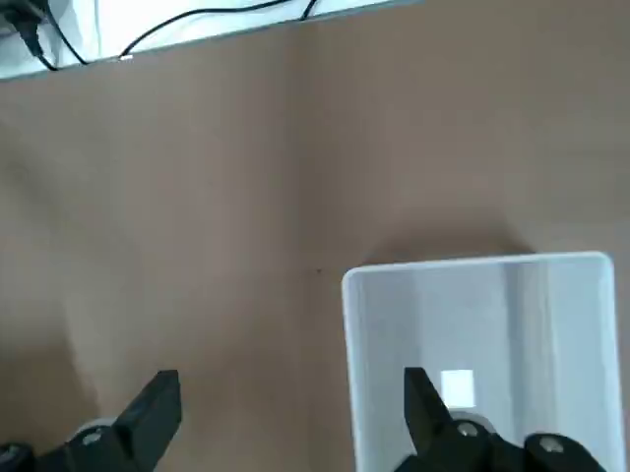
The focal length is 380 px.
the small white label separation from fingertips - 36 centimeters
